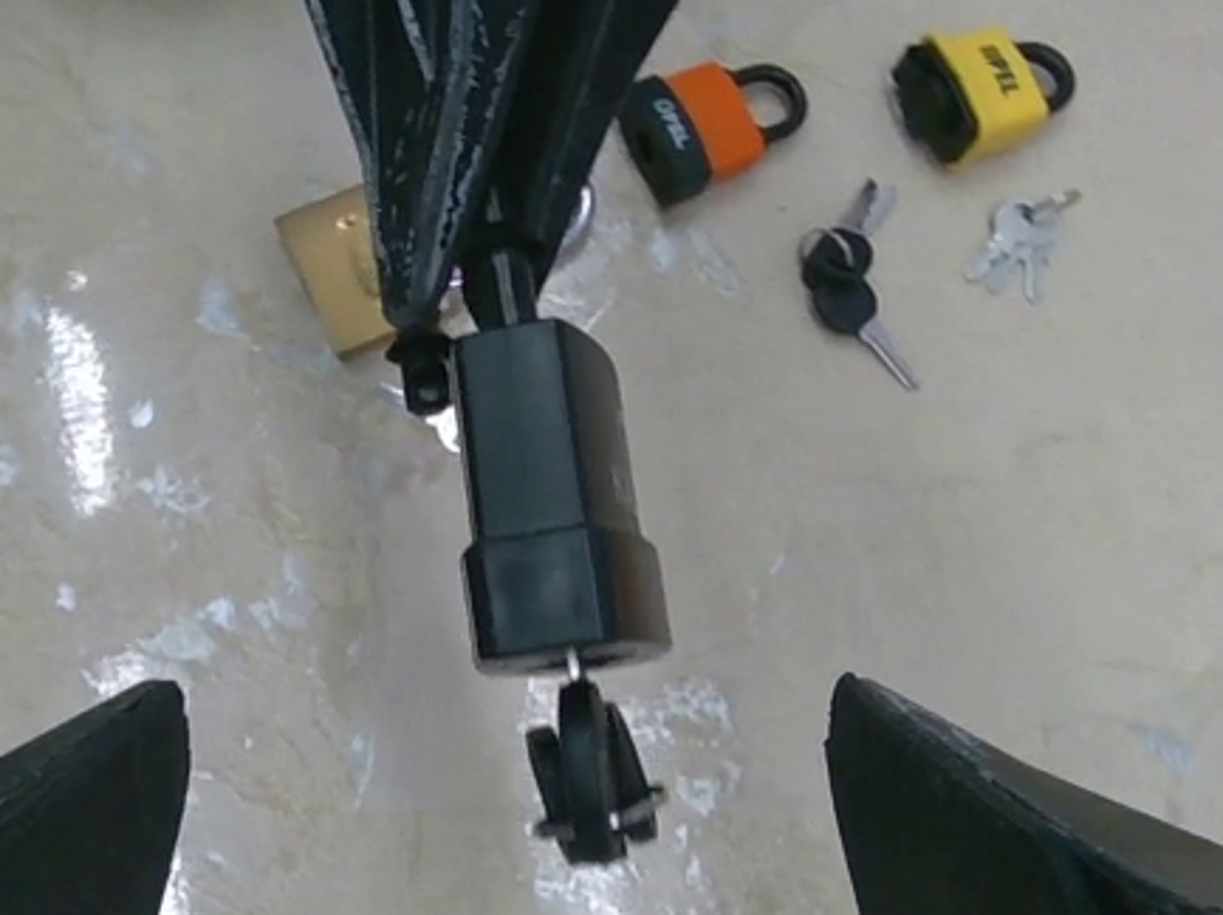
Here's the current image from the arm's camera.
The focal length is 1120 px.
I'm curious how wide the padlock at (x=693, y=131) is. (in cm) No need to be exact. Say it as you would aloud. four centimetres
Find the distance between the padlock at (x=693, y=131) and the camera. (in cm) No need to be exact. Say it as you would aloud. forty-one centimetres
